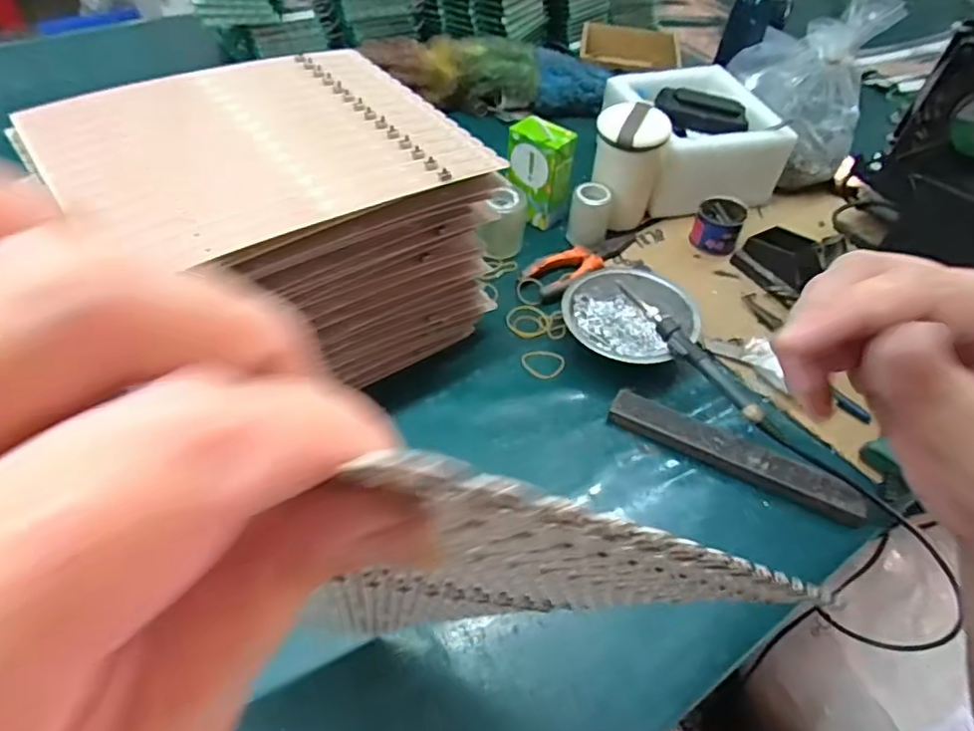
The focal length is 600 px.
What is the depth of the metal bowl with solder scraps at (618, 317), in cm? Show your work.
Edge pixels: (562, 314), (699, 314)
Real size across the view ≈ 13.5 cm
Size in pixels = 699 - 562 = 137 px
Distance from the camera = focal length · real size / size in pixels = 600 · 13.5 / 137 = 59.1 cm
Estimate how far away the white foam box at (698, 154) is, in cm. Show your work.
Edge pixels: (602, 108), (770, 109)
Real size across the view ≈ 20.3 cm
Size in pixels = √((770 - 602)² + (109 - 108)²) = 168 px
Distance from the camera = focal length · real size / size in pixels = 600 · 20.3 / 168 = 72.5 cm
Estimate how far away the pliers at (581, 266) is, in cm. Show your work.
Edge pixels: (539, 301), (635, 231)
Real size across the view ≈ 13.1 cm
Size in pixels = √((635 - 539)² + (301 - 231)²) = 119 px
Distance from the camera = focal length · real size / size in pixels = 600 · 13.1 / 119 = 66.1 cm
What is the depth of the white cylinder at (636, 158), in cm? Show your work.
Edge pixels: (636, 101), (625, 231)
Real size across the view ≈ 14.6 cm
Size in pixels = √((636 - 625)² + (231 - 101)²) = 130 px
Distance from the camera = focal length · real size / size in pixels = 600 · 14.6 / 130 = 67.4 cm
